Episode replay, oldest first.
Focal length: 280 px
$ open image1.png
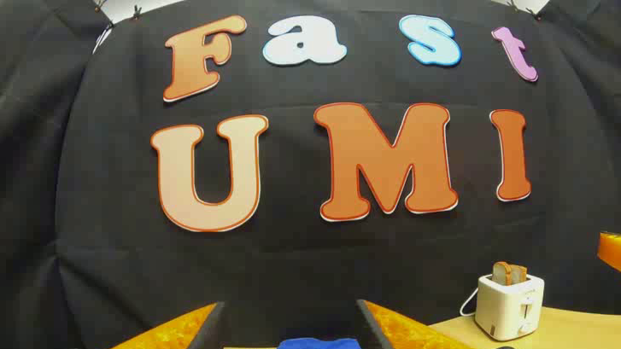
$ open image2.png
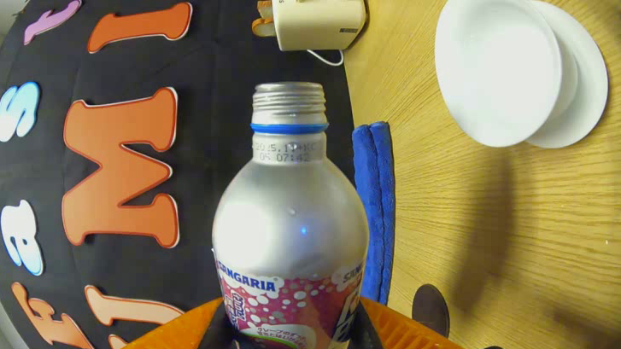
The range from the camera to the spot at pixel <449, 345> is 8.1 cm.
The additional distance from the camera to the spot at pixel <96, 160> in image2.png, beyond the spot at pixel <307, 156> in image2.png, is 36.3 cm.
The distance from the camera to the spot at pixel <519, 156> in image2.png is 14.7 cm.
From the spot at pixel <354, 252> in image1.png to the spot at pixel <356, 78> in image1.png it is 48.3 cm.
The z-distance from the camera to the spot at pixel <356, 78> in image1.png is 65.4 cm.
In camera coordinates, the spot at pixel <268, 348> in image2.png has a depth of 9.5 cm.
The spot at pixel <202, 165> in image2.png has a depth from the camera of 50.5 cm.
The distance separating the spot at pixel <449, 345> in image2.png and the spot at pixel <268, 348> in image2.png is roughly 7.8 cm.
